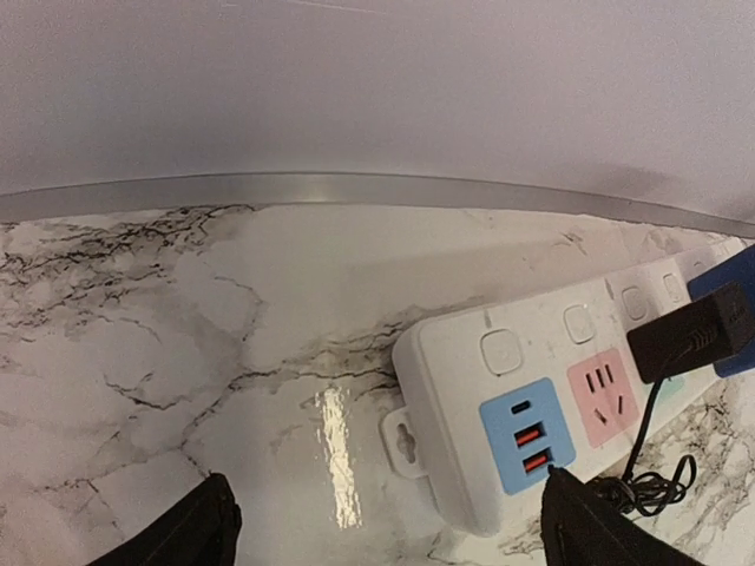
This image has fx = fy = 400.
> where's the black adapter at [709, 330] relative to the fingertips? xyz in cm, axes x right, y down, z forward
(11.9, -3.8, 2.0)
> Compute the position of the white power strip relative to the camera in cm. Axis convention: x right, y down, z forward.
(4.9, 3.3, 13.2)
